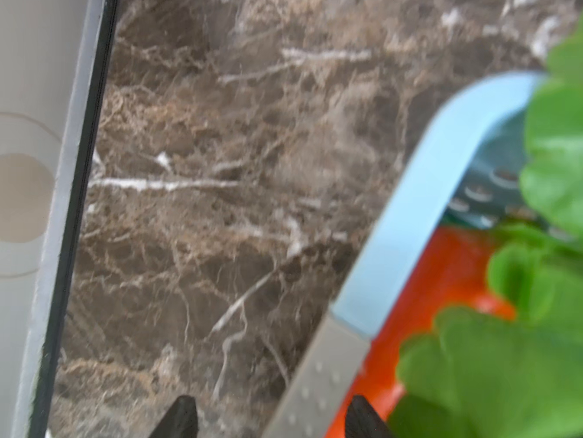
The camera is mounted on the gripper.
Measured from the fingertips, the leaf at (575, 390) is 0.076 meters away.
